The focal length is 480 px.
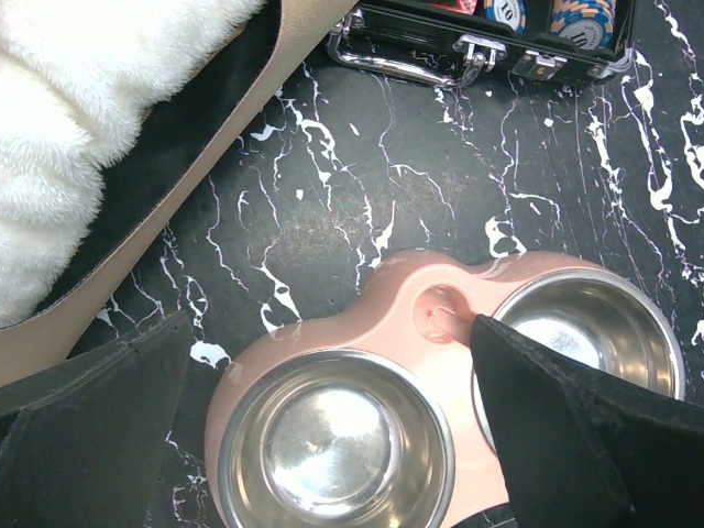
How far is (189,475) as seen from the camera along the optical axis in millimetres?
302

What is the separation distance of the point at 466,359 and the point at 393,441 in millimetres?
76

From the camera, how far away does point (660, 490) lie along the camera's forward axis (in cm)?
6.4

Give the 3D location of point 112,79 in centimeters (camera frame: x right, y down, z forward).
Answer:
(-11.2, -8.6, 21.9)

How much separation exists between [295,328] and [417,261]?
8.9cm

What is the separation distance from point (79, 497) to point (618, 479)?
0.301ft

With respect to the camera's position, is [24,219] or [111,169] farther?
[111,169]

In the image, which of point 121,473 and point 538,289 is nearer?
point 121,473

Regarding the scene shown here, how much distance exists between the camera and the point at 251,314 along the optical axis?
314 mm

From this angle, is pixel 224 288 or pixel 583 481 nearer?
pixel 583 481

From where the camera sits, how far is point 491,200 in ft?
1.12

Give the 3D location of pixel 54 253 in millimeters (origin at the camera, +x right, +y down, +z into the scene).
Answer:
(-157, -6, 246)

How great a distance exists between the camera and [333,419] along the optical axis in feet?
1.02

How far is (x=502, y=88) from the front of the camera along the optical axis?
1.142 feet

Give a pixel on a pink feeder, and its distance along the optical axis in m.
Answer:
[407, 319], 0.275 m

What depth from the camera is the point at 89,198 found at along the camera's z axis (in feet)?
0.81

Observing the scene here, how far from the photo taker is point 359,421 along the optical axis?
0.31 m

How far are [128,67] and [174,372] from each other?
16.0cm
